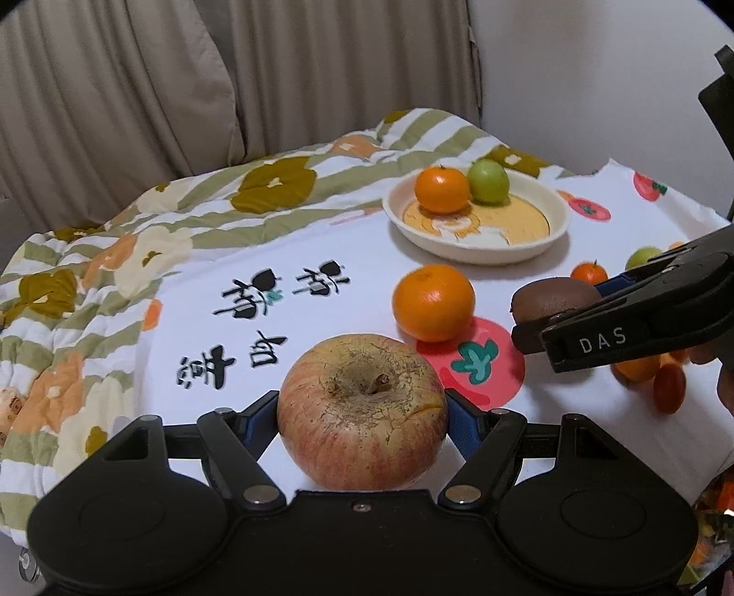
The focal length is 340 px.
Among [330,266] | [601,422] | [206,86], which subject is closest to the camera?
[601,422]

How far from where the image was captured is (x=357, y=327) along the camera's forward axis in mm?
268

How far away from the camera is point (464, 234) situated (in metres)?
0.328

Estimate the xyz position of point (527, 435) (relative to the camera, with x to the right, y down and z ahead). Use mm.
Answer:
(50, 35, 90)

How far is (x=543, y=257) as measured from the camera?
0.979ft

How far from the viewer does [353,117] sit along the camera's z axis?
123.6 cm

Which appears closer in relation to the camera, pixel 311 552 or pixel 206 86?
pixel 311 552

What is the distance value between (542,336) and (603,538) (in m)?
0.101

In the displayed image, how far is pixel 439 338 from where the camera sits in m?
0.227

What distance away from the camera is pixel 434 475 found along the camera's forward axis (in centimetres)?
17.4

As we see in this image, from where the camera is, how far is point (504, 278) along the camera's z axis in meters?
0.284

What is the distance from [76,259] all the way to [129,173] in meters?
0.444

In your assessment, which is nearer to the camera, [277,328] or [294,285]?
[277,328]

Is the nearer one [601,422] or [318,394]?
[318,394]

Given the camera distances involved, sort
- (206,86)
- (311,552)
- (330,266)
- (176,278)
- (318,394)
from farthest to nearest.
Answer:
1. (206,86)
2. (176,278)
3. (330,266)
4. (318,394)
5. (311,552)

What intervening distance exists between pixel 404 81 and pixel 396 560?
5.074 ft

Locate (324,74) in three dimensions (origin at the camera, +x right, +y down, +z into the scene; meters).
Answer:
(-0.145, -0.951, 1.075)

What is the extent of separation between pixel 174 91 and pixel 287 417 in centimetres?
126.3

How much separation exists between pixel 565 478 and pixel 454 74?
1597 mm

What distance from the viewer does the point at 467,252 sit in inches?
10.80

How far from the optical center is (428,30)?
3.350ft

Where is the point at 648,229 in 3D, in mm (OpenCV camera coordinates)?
(371, -115, 315)

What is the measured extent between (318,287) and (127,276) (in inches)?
28.77
